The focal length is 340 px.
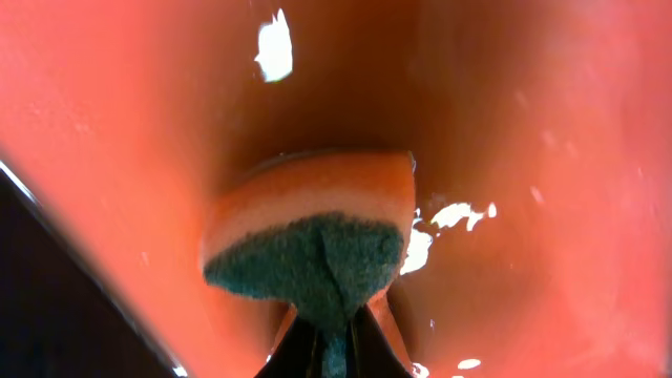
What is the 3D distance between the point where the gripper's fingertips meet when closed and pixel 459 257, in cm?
4.0

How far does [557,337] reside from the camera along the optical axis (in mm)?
116

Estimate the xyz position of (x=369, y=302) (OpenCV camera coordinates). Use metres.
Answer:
(0.009, 0.027, 0.081)

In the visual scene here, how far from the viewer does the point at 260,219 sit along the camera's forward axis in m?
0.077

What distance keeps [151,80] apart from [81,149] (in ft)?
0.094

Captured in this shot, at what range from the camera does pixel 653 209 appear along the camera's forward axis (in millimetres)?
93

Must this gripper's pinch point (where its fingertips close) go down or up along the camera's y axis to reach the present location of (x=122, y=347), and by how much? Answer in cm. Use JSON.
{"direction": "down", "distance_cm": 2.0}

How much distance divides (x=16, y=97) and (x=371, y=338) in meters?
0.100

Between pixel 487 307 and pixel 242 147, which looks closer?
pixel 242 147

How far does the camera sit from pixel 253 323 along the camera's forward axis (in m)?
0.112

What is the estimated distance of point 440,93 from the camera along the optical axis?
0.265ft

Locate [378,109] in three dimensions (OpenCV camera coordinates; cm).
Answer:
(1.1, -1.8, 7.9)

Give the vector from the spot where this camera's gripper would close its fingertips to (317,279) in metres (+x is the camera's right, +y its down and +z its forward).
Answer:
(-0.003, -0.015, -0.022)

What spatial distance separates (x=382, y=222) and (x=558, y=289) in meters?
0.075

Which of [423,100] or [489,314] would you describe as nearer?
[423,100]

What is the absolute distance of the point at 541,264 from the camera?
104mm

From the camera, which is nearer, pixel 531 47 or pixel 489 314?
pixel 531 47

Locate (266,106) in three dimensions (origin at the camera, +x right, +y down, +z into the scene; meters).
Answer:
(-0.016, -0.019, 0.080)

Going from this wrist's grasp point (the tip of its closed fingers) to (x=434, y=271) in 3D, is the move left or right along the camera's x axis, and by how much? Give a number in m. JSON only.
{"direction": "right", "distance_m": 0.030}

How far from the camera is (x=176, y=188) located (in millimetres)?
94

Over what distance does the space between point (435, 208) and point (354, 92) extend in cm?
3.8

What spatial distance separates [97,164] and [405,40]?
0.278 ft

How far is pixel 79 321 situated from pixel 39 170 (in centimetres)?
5.2

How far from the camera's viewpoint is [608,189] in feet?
0.298

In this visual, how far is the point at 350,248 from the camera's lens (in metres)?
0.071
